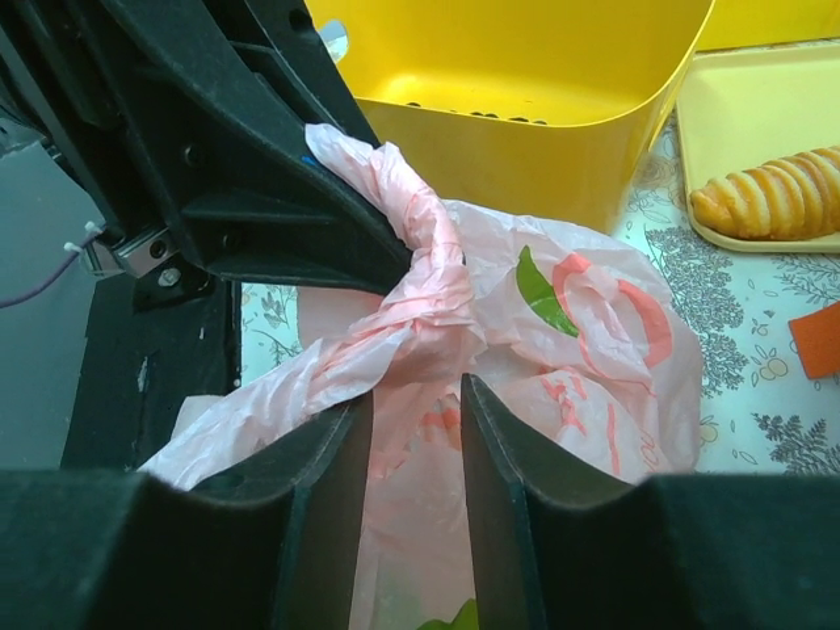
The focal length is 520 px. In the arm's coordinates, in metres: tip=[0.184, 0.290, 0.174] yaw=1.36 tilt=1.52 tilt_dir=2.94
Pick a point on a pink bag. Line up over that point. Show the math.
Pink bag: at (555, 311)
Spot straight below the gripper: (415, 387)
Offset right in the picture ≈ 0.047 m
Offset up in the picture ≈ 0.048 m
Picture right, in the arm's axes = (cos(yaw), sin(yaw)) = (cos(1.36), sin(1.36)) = (0.209, 0.978)
Picture up, in the arm's axes = (-sin(yaw), cos(yaw)) = (-0.978, 0.209)
Move = offset right * picture right + offset up * picture up = 0.047 * (0.209, 0.978) + 0.048 * (-0.978, 0.209) = (-0.037, 0.056) m
Target = tip + move = (0.184, 0.290) + (-0.037, 0.056) = (0.147, 0.346) m
Distance to move = sqrt((-0.037)^2 + 0.056^2) = 0.067 m
Lined up before the move (within 0.02 m)? 0.067 >= 0.02, so no
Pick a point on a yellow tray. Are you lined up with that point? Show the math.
Yellow tray: at (754, 108)
Spot straight below the gripper: (415, 387)
Offset right in the picture ≈ 0.243 m
Offset up in the picture ≈ 0.310 m
Picture right, in the arm's axes = (cos(yaw), sin(yaw)) = (cos(1.36), sin(1.36)) = (0.209, 0.978)
Picture up, in the arm's axes = (-sin(yaw), cos(yaw)) = (-0.978, 0.209)
Move = offset right * picture right + offset up * picture up = 0.243 * (0.209, 0.978) + 0.310 * (-0.978, 0.209) = (-0.252, 0.302) m
Target = tip + move = (0.184, 0.290) + (-0.252, 0.302) = (-0.068, 0.592) m
Distance to move = sqrt((-0.252)^2 + 0.302^2) = 0.393 m
Lined up (within 0.02 m)? 0.393 >= 0.02, so no
